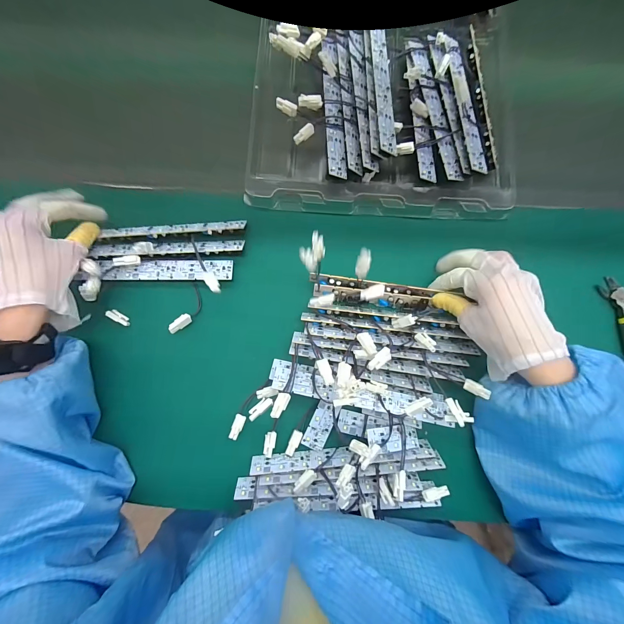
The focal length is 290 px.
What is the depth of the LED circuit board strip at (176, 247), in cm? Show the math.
Edge pixels: (90, 250), (244, 246)
Physical size ≈ 17.8 cm
Size in pixels = √((244 − 90)² + (250 − 246)²) = 154 px
Depth = focal length × physical size ÷ size in pixels = 290 × 17.8 ÷ 154 = 33.5 cm
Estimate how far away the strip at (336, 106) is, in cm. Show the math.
Edge pixels: (328, 34), (338, 178)
Physical size ≈ 17.4 cm
Size in pixels = √((338 − 328)² + (178 − 34)²) = 144 px
Depth = focal length × physical size ÷ size in pixels = 290 × 17.4 ÷ 144 = 35.0 cm
